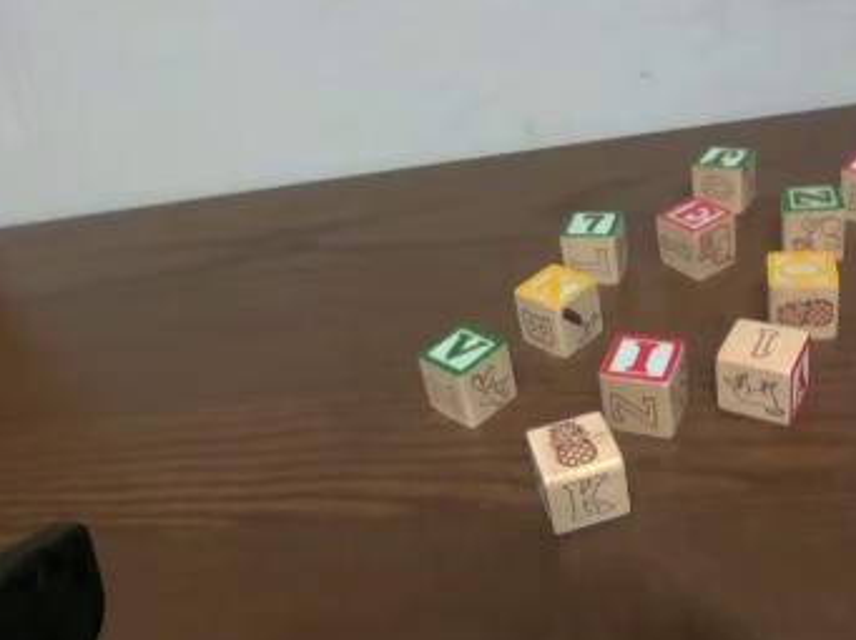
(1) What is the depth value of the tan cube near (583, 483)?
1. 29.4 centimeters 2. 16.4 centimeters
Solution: 1. 29.4 centimeters
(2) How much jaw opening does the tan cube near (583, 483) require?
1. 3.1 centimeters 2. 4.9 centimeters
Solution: 1. 3.1 centimeters
